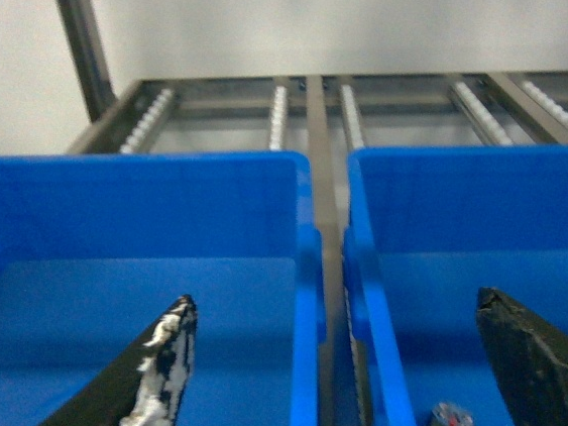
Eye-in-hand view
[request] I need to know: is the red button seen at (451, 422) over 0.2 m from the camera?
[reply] Yes
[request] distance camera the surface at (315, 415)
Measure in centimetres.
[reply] It's 22.6 cm away.
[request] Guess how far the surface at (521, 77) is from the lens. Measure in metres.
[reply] It's about 1.011 m away.
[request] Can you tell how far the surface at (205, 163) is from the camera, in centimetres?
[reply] 45.4 cm or so.
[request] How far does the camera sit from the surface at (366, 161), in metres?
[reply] 0.442 m, roughly.
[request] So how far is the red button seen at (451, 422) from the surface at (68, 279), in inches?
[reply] 18.7 in or so.
